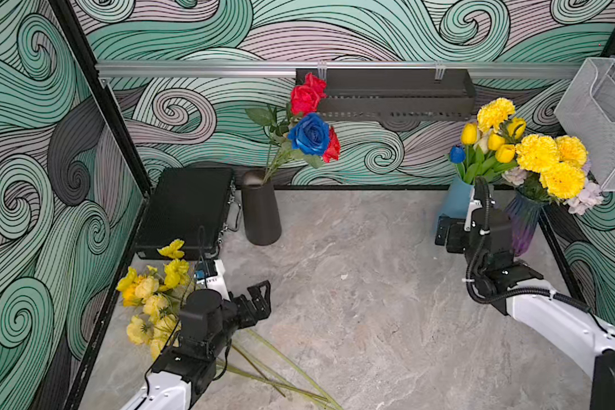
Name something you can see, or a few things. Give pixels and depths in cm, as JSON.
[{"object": "yellow ranunculus stem", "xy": [175, 271], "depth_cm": 96.9}, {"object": "black cylindrical vase", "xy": [259, 196], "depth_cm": 98.9}, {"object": "black hanging tray", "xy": [400, 98], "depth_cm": 96.3}, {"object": "blue rose", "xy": [311, 135], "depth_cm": 70.5}, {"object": "black ribbed hard case", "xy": [188, 198], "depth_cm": 118.8}, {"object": "yellow carnation bouquet", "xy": [549, 169], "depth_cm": 77.5}]
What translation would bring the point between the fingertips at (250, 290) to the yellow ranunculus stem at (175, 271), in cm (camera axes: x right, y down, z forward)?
-19.7, -2.9, 10.4
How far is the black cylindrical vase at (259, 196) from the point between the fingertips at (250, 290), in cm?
24.2
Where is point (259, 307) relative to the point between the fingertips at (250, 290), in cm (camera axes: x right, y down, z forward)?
3.3, 1.6, -9.2
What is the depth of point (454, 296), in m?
1.000
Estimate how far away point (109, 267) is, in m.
1.080
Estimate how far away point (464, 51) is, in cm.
96.1
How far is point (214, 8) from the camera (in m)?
0.886
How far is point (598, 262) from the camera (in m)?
1.010
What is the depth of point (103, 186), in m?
1.059
